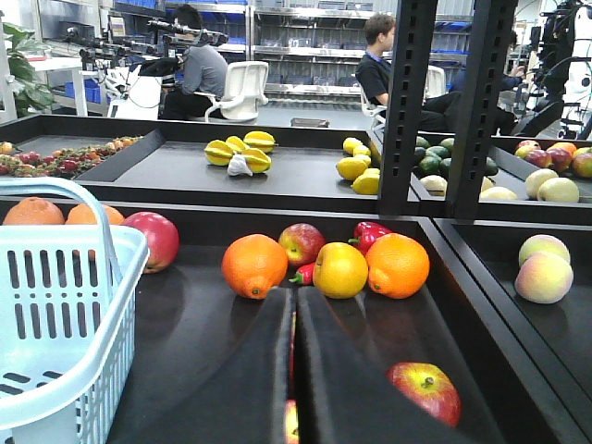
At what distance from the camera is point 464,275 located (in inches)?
25.08

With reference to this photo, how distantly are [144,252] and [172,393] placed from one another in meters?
0.159

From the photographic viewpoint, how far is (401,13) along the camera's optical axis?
73.9cm

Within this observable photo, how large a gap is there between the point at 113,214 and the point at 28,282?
25.5 centimetres

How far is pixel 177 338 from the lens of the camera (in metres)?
0.592

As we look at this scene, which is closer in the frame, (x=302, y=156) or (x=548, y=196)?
(x=548, y=196)

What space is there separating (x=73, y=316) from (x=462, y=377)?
0.454 m

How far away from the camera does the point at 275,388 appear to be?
0.239ft

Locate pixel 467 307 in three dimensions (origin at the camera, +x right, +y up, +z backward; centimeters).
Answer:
(22.0, -12.7, -57.8)

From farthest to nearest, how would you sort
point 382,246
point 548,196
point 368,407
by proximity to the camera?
point 548,196 → point 382,246 → point 368,407

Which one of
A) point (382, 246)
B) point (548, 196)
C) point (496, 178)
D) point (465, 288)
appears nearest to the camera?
point (465, 288)

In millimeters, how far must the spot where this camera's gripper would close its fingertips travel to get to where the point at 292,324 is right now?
20

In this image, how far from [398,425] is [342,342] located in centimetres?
2.8

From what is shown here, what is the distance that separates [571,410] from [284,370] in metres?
0.431

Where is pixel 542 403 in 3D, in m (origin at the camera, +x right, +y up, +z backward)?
(0.223, -0.176, -0.412)

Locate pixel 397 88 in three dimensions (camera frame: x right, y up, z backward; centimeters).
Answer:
(17.9, 20.2, -78.5)

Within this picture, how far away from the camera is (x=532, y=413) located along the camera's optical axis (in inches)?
16.32

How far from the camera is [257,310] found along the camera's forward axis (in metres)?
0.660

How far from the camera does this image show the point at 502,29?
0.740 meters

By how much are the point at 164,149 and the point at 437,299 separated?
112.0cm

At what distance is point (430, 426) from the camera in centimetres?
6.2

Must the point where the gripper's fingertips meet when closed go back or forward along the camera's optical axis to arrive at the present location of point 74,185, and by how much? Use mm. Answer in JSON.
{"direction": "forward", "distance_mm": 238}

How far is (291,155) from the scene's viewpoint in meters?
1.507

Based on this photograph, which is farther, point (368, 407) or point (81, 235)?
point (81, 235)

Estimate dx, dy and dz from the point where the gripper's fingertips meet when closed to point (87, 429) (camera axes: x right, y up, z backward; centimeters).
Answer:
(-15.8, -14.2, -23.7)

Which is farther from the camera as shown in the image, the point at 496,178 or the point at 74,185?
the point at 496,178

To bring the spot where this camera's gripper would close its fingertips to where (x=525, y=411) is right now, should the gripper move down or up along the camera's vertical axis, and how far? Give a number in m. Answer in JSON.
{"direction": "down", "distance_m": 0.159}
